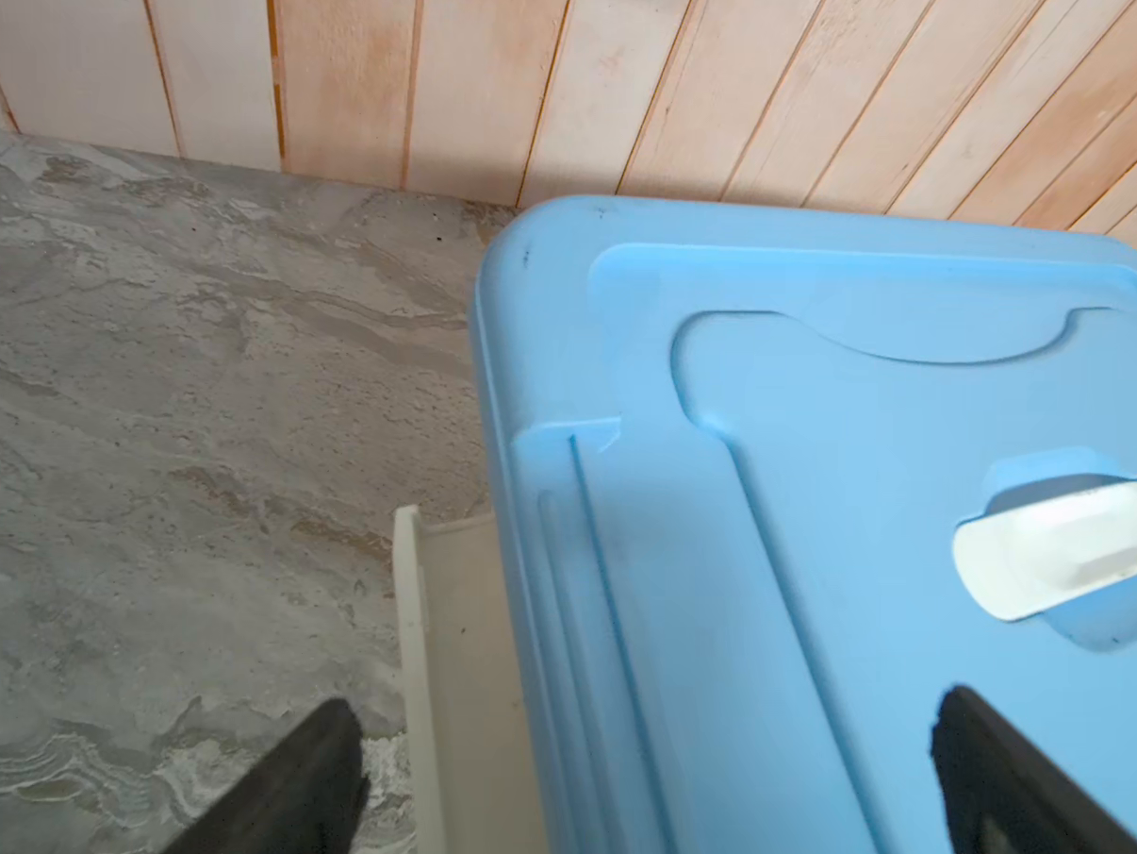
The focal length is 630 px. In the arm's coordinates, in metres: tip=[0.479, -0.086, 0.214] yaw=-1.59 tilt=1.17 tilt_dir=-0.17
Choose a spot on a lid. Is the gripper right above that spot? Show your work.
Lid: at (774, 392)
Where the gripper would land: (595, 759)
Offset right in the image ≈ 0.045 m
Offset up in the image ≈ 0.083 m
Image right, in the arm's axes = (cos(yaw), sin(yaw)) = (cos(-1.59), sin(-1.59)) = (-0.019, -1.000)
Image up, in the arm's axes = (-sin(yaw), cos(yaw)) = (1.000, -0.019)
Move = offset right × image right + offset up × image up = 0.045 × (-0.019, -1.000) + 0.083 × (1.000, -0.019) = (0.082, -0.047) m
Target = tip + move = (0.479, -0.086) + (0.082, -0.047) = (0.561, -0.133) m
Distance to move = √(0.082² + (-0.047)²) = 0.095 m
Lined up (within 0.02 m)? 0.095 ≥ 0.02, so no
